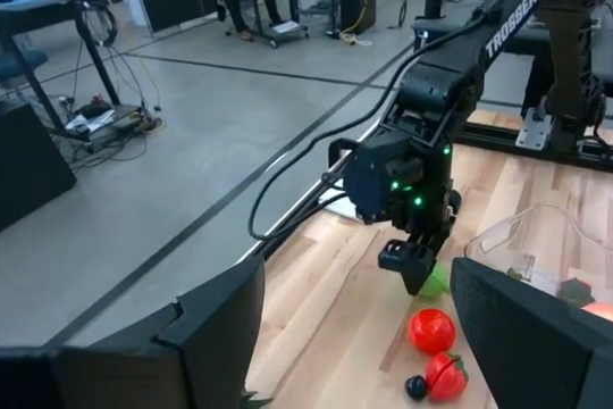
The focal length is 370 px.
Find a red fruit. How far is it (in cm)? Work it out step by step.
Position in the image: (431, 330)
Edge pixels: (408, 332), (454, 332)
Span in the image = 454 − 408 = 46 px
True span ≈ 5.0 cm
Depth = focal length × true span / span in the image = 370 × 5.0 / 46 = 40.2 cm
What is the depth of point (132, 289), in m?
1.689
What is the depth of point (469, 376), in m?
0.389
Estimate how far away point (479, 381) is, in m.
0.385
